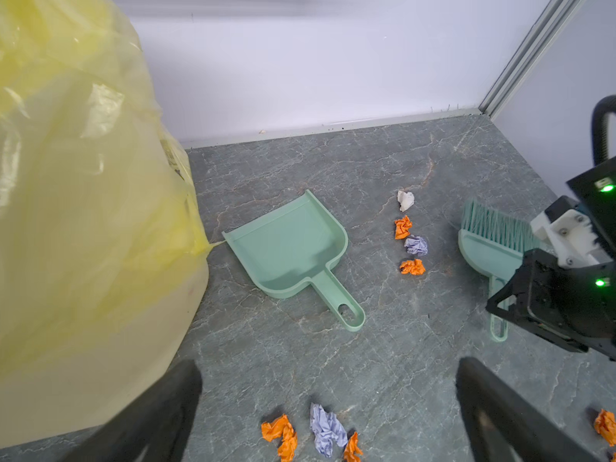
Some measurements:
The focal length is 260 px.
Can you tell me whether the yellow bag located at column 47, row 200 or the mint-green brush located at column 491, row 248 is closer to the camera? The yellow bag
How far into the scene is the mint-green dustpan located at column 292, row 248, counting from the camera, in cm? 37.3 cm
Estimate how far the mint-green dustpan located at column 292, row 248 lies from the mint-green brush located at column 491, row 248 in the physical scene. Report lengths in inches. 12.2 in
